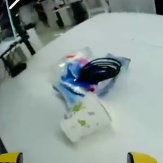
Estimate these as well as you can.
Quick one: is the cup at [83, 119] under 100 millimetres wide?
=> yes
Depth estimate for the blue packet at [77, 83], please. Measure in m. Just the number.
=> 0.315
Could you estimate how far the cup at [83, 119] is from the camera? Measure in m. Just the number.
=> 0.198
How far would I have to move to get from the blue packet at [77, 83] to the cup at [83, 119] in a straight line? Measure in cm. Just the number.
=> 13.9
